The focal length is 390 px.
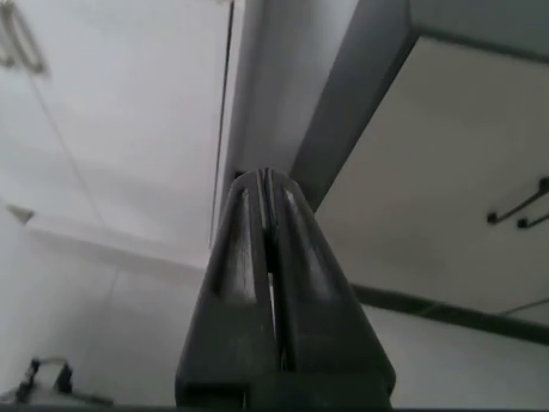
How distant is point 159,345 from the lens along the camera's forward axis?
3.513ft

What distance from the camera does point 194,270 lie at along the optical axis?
1.157 meters

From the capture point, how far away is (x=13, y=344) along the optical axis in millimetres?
974

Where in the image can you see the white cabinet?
[130,121]

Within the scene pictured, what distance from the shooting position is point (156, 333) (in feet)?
3.542
